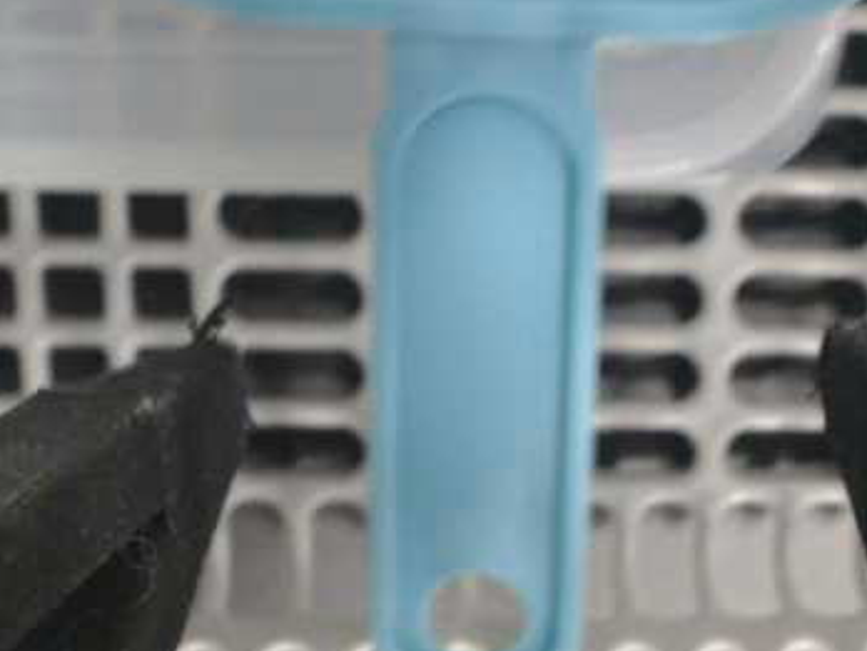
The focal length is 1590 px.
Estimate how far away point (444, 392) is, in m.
0.18
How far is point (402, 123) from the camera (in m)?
0.17
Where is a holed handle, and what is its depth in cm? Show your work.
Pixel: (484, 360)
Edge pixels: (369, 375), (593, 382)
Size in the image = sqrt((593 - 369)^2 + (382 - 375)^2) = 224 px
Real size ≈ 2.5 cm
Distance from the camera = focal length * real size / size in the image = 1590 * 2.5 / 224 = 17.7 cm
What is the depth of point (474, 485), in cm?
18.2
